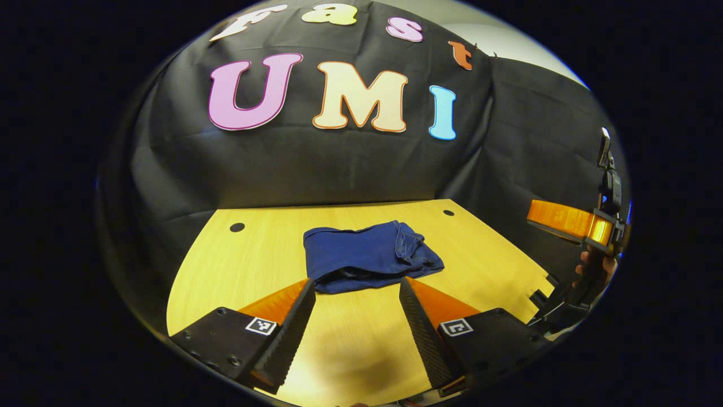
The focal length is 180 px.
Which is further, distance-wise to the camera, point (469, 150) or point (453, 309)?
point (469, 150)

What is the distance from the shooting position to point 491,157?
67.2 centimetres

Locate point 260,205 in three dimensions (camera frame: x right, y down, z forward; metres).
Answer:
(-0.380, -0.006, 0.601)

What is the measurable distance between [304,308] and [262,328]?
0.161 ft

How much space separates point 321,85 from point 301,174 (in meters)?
0.34

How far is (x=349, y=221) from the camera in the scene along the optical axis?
0.60m

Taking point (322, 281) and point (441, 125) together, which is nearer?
point (322, 281)

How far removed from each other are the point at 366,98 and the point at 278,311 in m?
0.63

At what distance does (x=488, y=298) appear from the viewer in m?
0.31

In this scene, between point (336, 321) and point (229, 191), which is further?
point (229, 191)

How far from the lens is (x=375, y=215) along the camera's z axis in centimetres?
65.2

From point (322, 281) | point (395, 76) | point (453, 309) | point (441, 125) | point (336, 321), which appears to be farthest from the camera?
point (441, 125)

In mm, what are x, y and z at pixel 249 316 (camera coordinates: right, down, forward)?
(-59, 65, 64)

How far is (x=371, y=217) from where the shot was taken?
2.093 ft

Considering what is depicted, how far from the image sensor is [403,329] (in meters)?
0.25

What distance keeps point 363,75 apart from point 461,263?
2.351 ft

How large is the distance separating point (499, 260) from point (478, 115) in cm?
72.2

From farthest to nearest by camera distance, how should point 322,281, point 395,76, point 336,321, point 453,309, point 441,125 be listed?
point 441,125 → point 395,76 → point 322,281 → point 336,321 → point 453,309

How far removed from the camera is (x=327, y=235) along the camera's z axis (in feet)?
1.55

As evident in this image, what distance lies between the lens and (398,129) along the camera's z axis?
583 mm

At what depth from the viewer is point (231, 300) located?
10.02 inches

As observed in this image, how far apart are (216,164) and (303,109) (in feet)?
1.18

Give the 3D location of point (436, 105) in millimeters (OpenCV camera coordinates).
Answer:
(296, -451, 564)
